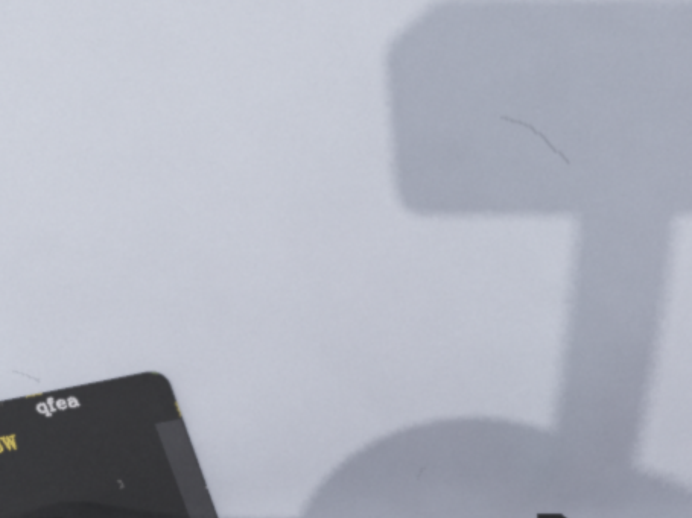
In the real scene, the spot at (206,403) and the spot at (225,283) are separated by one inch, point to point.
The spot at (586,260) lies at a distance from the spot at (189,189) of about three inches.
The real-world distance between the card at pixel (14,476) and the spot at (260,462) is approximately two inches.
From the lens, the card at pixel (14,476) is about five inches away.
Seen from the camera, the spot at (586,260) lies at a depth of four inches.
